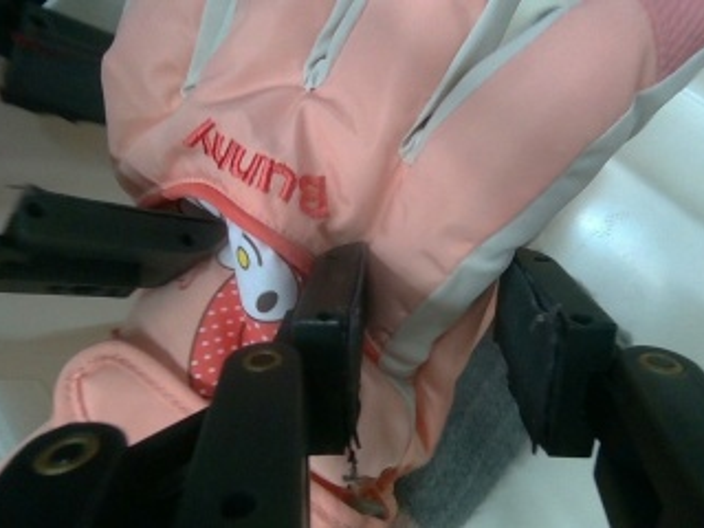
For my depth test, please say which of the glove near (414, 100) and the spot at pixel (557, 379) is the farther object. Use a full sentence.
Of the pair the glove near (414, 100) and the spot at pixel (557, 379), the one farther out is the glove near (414, 100).
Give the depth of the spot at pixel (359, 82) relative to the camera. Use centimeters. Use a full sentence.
From the viewpoint of this photo, the spot at pixel (359, 82) is 9.8 cm away.
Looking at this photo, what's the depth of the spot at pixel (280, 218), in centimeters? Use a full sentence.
Measured from the camera, the spot at pixel (280, 218) is 10.3 cm away.
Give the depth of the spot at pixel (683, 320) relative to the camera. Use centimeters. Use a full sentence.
The camera is separated from the spot at pixel (683, 320) by 17.9 cm.
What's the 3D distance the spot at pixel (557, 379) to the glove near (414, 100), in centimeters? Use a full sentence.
The real-world distance between the spot at pixel (557, 379) and the glove near (414, 100) is approximately 5.8 cm.
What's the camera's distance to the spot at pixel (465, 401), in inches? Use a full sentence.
The camera is separated from the spot at pixel (465, 401) by 7.6 in.
